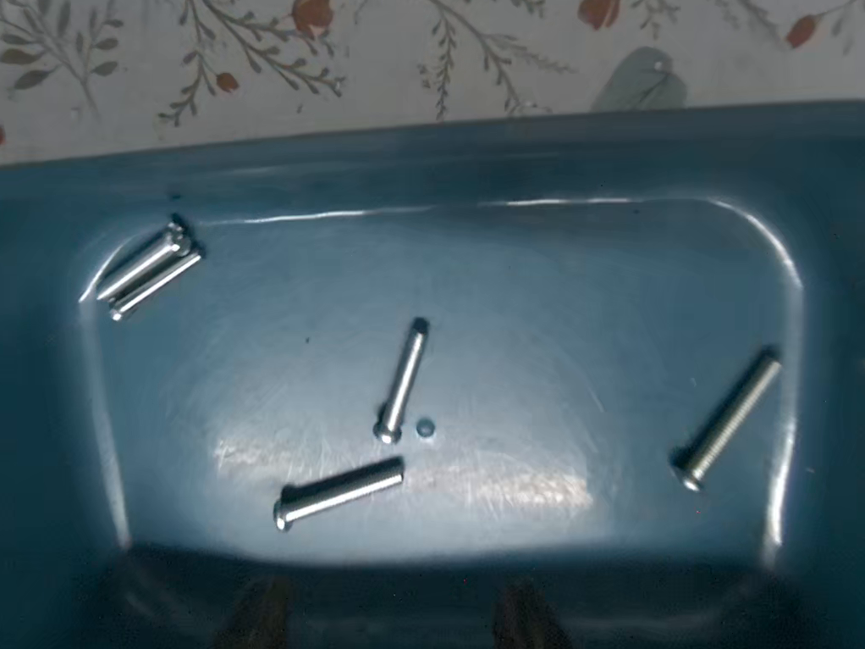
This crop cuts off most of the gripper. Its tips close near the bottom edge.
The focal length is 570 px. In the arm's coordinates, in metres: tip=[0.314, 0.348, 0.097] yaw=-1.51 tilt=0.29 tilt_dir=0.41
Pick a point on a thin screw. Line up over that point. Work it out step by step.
Thin screw: pixel (392, 414)
Where the gripper would land: (430, 407)
Error right in the image ≈ -0.012 m
Error up in the image ≈ -0.001 m
Image right, in the arm's axes = (cos(yaw), sin(yaw)) = (cos(-1.51), sin(-1.51)) = (0.061, -0.998)
Image up, in the arm's axes = (-sin(yaw), cos(yaw)) = (0.998, 0.061)
Move = error right × image right + error up × image up = -0.012 × (0.061, -0.998) + (-0.001) × (0.998, 0.061) = (-0.002, 0.012) m
Target = tip + move = (0.314, 0.348) + (-0.002, 0.012) = (0.312, 0.360) m
Length of the move = √((-0.002)² + 0.012²) = 0.012 m
Already lined up (within 0.02 m)? 0.012 < 0.02, so yes
